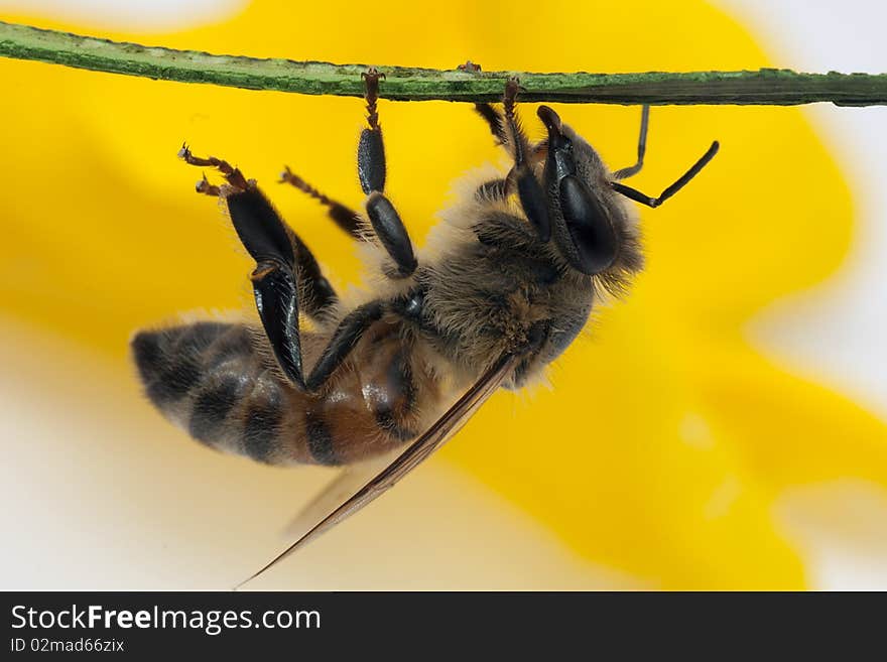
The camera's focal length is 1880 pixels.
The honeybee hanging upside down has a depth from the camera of 0.04 metres.
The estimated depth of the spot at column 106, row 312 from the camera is 0.06 metres.
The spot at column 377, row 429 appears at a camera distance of 0.04 metres.
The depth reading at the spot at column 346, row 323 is 0.04 metres.
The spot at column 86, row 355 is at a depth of 0.06 metres.
